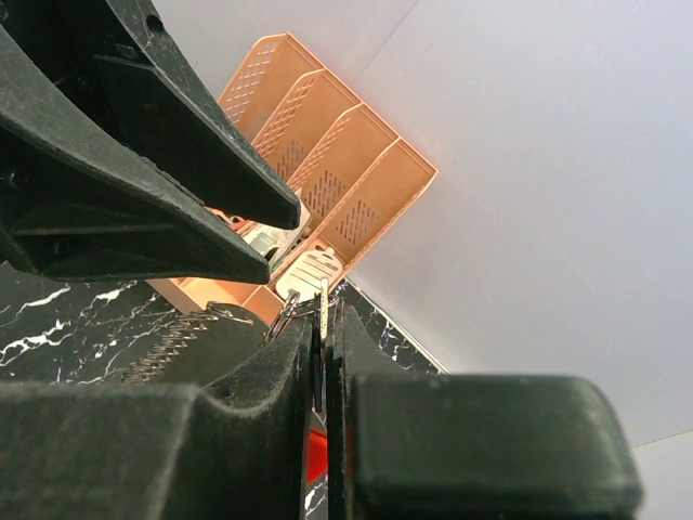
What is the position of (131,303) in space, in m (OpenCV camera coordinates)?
(-0.286, 0.053, 0.562)

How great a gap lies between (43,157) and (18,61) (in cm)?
2.7

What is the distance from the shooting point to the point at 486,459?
3.1 cm

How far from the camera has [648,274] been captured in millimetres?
617

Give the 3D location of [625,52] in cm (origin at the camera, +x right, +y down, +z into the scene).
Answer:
(35.0, -26.6, 53.1)

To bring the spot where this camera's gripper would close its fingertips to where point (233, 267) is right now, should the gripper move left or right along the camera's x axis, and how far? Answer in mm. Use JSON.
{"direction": "left", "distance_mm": 31}

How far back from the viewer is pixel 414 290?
81.3 cm

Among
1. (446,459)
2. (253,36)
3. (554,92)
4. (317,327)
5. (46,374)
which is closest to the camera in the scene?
(446,459)

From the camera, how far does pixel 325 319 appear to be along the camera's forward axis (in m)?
0.122

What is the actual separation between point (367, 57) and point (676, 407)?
0.744 meters

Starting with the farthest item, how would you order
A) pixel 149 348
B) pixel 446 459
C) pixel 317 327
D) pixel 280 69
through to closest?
pixel 280 69 > pixel 149 348 > pixel 317 327 > pixel 446 459

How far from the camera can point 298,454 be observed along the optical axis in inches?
3.45

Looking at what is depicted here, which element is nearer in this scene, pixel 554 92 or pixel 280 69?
pixel 554 92

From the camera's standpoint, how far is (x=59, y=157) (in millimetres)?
110

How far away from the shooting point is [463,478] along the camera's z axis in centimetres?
3.0

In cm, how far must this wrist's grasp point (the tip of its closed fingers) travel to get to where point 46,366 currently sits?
46.5

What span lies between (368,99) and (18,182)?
639 millimetres

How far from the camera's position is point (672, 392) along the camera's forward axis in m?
0.667

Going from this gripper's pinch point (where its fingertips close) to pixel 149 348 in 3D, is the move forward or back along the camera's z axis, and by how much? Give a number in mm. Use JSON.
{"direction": "forward", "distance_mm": 394}

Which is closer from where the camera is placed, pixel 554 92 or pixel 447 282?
pixel 554 92

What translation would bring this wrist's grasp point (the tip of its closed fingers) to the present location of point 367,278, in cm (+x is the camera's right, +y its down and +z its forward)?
(4.8, 1.3, 69.6)

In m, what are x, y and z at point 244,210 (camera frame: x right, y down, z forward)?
(-0.042, -0.022, 0.173)

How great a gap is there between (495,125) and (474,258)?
0.221 metres

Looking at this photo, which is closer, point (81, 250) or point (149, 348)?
point (81, 250)

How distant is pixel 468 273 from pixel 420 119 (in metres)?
0.274

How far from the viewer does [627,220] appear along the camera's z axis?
60.2cm

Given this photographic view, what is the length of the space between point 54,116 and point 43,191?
0.036m
